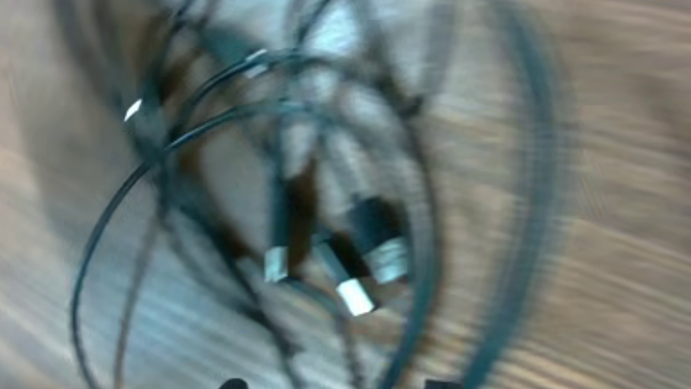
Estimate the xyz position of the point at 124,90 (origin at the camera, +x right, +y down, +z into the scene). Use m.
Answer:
(-0.098, -0.046, 0.256)

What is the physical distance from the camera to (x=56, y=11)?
0.892ft

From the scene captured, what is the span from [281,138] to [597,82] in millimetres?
112

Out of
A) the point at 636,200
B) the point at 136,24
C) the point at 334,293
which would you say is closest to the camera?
the point at 636,200

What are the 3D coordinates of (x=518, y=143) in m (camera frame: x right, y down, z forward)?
(0.055, -0.016, 0.184)

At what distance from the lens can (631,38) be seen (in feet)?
0.553

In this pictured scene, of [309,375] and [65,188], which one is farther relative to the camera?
[65,188]

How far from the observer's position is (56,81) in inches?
10.82

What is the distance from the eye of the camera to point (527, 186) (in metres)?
0.184

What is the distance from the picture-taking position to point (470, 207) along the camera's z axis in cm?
19.2

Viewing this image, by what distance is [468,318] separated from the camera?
194 millimetres

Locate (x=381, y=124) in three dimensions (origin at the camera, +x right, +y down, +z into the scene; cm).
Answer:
(1.3, -2.5, 20.4)

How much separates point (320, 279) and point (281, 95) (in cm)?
7.1

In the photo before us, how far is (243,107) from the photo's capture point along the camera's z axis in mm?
229

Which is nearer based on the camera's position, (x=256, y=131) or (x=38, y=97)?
(x=256, y=131)

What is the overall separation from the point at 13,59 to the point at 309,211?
7.20 inches

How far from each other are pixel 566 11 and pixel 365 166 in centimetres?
8.2

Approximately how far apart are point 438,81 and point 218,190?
100 millimetres

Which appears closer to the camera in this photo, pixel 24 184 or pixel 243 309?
pixel 243 309

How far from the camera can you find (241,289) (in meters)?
0.235

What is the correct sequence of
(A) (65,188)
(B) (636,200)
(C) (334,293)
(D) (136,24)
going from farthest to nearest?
(A) (65,188) > (D) (136,24) > (C) (334,293) > (B) (636,200)

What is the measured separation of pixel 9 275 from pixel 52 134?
0.082m

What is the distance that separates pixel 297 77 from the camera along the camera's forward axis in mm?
217
